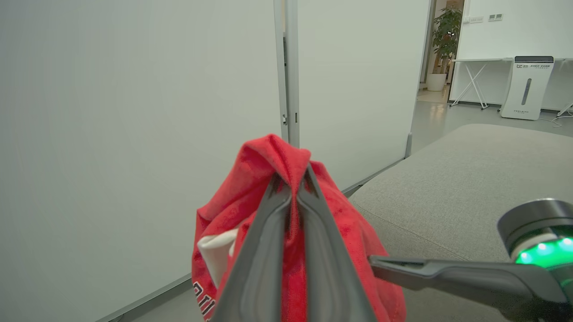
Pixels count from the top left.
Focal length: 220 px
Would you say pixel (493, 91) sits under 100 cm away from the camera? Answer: Nope.
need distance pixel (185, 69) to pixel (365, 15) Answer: 72.5 cm.
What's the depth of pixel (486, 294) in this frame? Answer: 9.6 cm.
